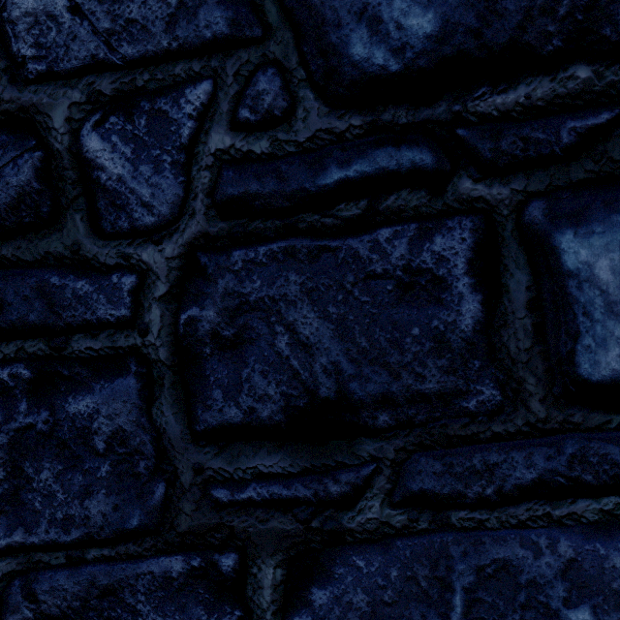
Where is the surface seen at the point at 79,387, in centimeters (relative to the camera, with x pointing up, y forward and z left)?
(-21, 86, 64)

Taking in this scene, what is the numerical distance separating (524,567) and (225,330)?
995 millimetres

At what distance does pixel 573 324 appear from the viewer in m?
0.78

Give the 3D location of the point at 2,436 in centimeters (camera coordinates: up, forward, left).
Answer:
(-35, 87, 86)

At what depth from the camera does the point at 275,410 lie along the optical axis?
831mm

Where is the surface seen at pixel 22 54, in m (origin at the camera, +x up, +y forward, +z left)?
(0.70, 0.85, 0.78)

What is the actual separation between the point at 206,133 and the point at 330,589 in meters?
1.27

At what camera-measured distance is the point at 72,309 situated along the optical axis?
2.81ft

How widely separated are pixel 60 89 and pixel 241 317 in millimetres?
793

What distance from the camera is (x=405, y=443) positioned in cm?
81

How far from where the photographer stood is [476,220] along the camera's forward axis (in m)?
0.79

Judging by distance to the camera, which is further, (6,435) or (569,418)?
(6,435)

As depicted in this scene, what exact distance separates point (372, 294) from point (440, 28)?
691 millimetres

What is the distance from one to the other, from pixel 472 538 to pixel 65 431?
1137 millimetres

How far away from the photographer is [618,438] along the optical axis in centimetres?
78

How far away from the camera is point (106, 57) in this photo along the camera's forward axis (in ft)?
2.74

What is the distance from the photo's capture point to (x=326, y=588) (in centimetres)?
83

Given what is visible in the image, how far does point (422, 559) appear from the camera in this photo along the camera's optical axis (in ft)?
2.68

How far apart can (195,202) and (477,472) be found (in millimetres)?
1026

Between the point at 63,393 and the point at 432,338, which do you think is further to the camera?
the point at 63,393

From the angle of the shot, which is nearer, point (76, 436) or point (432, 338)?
point (432, 338)
